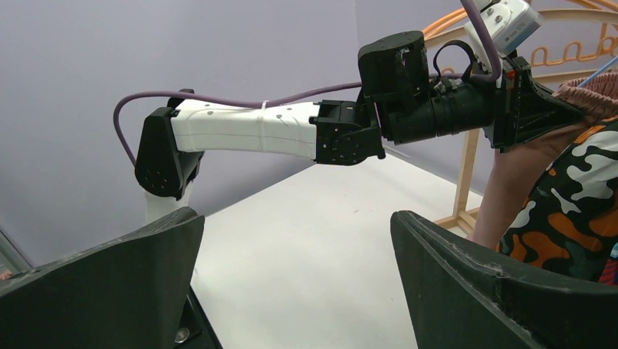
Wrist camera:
- lens-to-pink fabric at pixel (507, 189) distance: 39.6 centimetres
- distant one of the spot at pixel (200, 79), the spot at pixel (231, 129): the spot at pixel (200, 79)
- larger camera distance the spot at pixel (432, 94) or the spot at pixel (294, 301): the spot at pixel (294, 301)
- camera depth of the spot at pixel (456, 37): 49.3 centimetres
- the spot at pixel (162, 40)/the spot at pixel (460, 344) farther from lens: the spot at pixel (162, 40)
